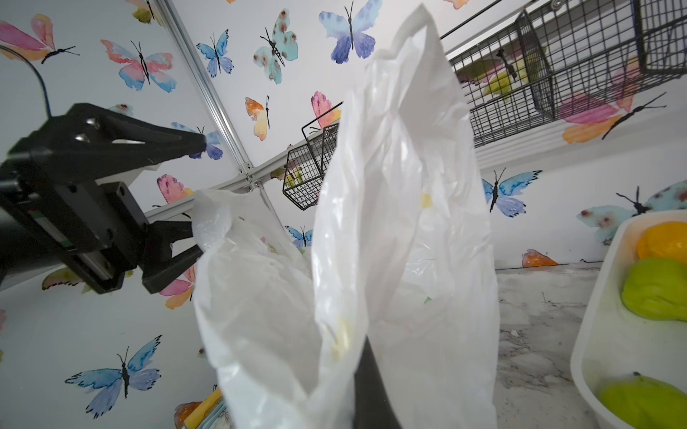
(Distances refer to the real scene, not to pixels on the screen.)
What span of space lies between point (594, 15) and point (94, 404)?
3.284 ft

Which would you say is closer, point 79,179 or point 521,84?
point 79,179

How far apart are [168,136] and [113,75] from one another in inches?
26.64

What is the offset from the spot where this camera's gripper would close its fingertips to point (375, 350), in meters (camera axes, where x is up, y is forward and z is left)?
(-0.003, 0.006, -0.012)

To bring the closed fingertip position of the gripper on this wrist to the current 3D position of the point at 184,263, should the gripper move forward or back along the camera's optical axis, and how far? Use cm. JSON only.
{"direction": "forward", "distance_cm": 9.7}

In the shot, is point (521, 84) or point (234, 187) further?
point (234, 187)

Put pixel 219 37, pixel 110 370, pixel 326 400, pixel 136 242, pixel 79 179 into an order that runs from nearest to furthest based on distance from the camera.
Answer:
pixel 326 400 < pixel 79 179 < pixel 136 242 < pixel 110 370 < pixel 219 37

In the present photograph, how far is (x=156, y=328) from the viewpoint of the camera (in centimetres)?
53.8

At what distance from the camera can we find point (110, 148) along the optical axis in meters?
0.126

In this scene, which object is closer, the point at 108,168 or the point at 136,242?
the point at 108,168

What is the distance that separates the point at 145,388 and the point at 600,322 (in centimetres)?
78.6

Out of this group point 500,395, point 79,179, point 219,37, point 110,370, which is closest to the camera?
point 79,179

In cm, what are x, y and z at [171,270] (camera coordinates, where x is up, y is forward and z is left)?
(-4.1, 18.7, 13.5)

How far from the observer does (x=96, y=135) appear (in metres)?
0.127

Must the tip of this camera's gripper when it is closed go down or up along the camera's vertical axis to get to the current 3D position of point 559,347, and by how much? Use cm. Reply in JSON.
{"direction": "down", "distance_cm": 11.8}

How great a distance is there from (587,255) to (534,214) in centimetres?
11.0

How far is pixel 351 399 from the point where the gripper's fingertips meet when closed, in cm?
3.2

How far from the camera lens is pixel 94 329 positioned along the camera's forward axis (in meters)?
0.468

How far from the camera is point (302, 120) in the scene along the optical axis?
62.1 cm

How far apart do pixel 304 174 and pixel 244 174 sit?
0.204 m

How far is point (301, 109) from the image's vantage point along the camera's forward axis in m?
0.610

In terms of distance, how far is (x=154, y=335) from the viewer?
535 mm

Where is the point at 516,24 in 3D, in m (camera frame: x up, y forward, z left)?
(0.261, 0.356, -0.255)

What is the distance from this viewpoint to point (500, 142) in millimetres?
448

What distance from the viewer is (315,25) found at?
1.693ft

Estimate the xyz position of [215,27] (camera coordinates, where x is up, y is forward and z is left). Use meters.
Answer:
(0.461, 0.639, 0.345)

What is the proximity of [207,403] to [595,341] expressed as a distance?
645 millimetres
